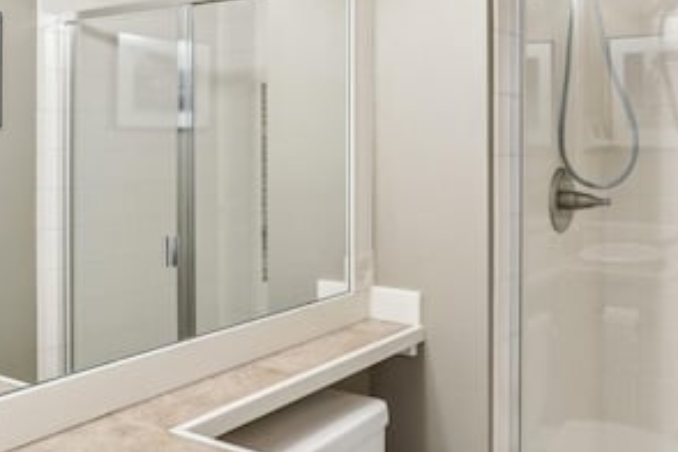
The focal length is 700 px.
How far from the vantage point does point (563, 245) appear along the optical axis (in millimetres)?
1854

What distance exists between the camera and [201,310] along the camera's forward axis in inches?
59.4

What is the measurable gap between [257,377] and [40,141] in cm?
60

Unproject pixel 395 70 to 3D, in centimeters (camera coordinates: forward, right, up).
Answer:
(177, 15, 40)

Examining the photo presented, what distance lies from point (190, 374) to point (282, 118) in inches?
23.3

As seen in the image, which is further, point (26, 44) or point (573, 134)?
point (573, 134)

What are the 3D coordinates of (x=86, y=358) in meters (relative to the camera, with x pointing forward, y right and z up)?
(1.31, -0.41, -0.22)

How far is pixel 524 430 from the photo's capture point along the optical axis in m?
1.83

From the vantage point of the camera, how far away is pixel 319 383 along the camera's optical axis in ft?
4.88

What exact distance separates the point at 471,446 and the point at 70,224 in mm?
1054

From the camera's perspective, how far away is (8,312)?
3.99 ft

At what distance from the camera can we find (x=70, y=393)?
4.16 feet

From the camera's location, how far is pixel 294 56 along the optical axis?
1.66 meters

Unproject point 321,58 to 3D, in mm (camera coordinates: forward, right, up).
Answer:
(1709, -36, 410)

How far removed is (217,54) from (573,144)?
3.07ft

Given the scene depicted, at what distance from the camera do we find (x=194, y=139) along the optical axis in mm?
1507

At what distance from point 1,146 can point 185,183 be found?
1.26ft

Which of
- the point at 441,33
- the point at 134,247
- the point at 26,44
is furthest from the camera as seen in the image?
the point at 441,33

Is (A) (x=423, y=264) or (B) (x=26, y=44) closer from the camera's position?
(B) (x=26, y=44)

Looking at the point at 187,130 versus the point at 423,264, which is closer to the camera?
the point at 187,130

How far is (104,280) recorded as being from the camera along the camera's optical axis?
4.44ft

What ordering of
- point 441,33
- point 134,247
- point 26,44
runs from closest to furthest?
point 26,44, point 134,247, point 441,33

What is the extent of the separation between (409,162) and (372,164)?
110mm
